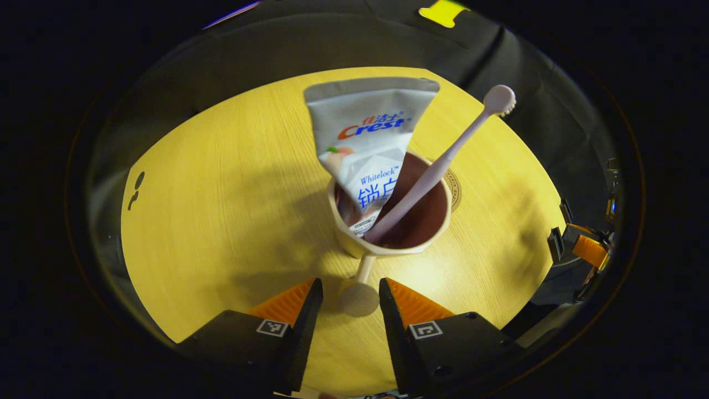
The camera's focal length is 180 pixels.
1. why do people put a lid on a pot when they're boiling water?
it traps the heat so the water boils faster.
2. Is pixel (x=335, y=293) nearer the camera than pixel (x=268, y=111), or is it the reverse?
Pixel (x=335, y=293)
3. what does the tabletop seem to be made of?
it looks like light wood or a wood-effect laminate.
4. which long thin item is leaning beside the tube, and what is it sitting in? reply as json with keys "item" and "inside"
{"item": "toothbrush", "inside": "cup"}
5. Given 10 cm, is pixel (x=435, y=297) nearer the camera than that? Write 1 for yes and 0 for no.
0
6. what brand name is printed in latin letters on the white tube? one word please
crest
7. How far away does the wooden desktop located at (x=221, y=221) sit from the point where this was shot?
About 19.0 cm
